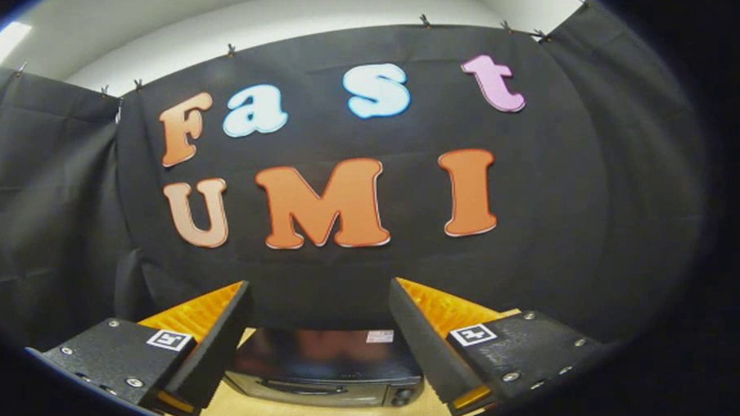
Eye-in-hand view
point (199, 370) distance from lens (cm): 6
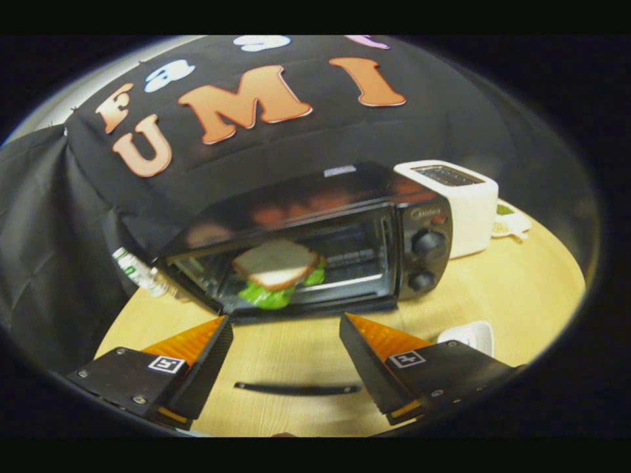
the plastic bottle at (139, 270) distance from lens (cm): 42
